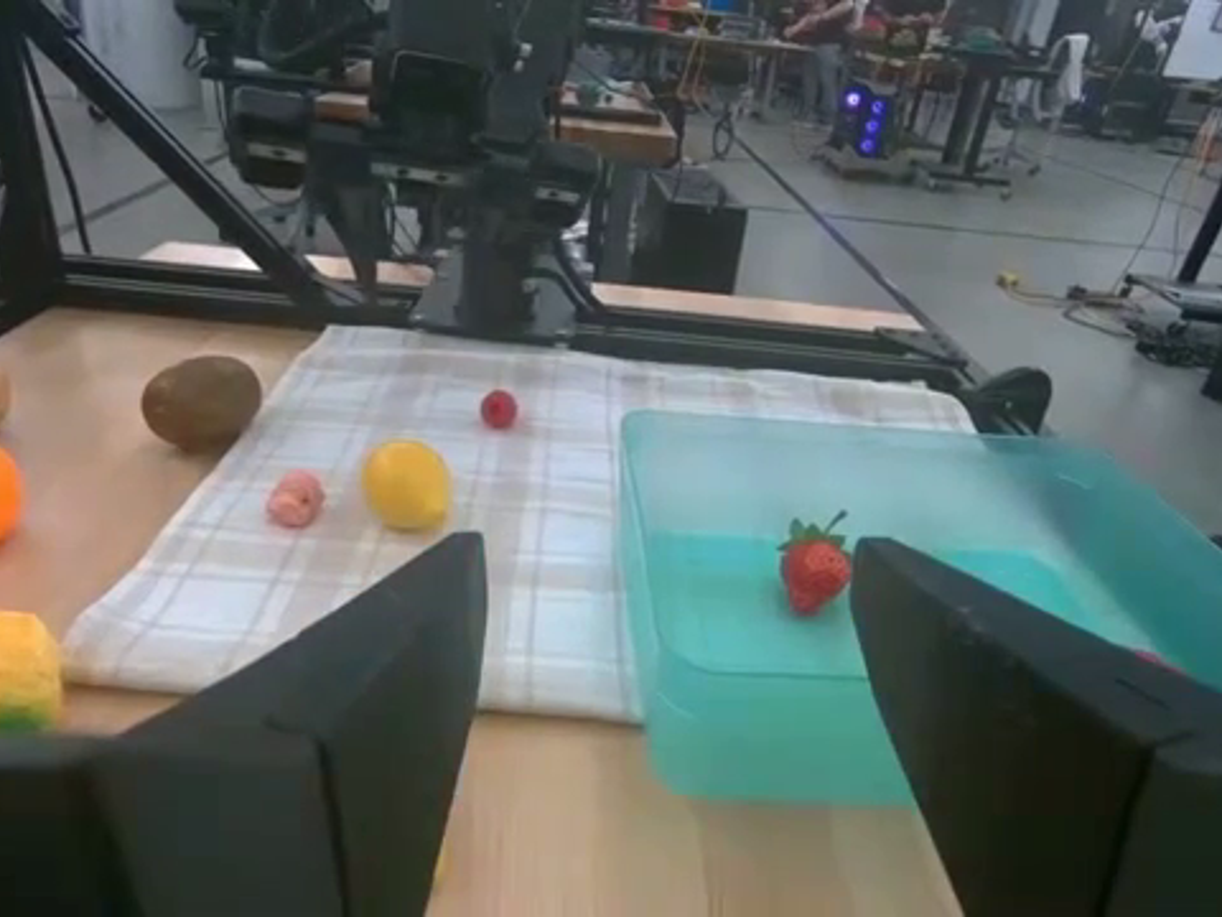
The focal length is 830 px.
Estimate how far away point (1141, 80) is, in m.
4.705
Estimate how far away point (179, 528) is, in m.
0.402
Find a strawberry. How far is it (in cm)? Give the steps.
Pixel: (815, 569)
Edge pixels: (810, 526), (819, 610)
Size in pixels = sqrt((819 - 810)^2 + (610 - 526)^2) = 84 px
Physical size: about 3.9 cm
Depth = focal length * physical size / size in pixels = 830 * 3.9 / 84 = 38.5 cm
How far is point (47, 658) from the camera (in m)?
0.285
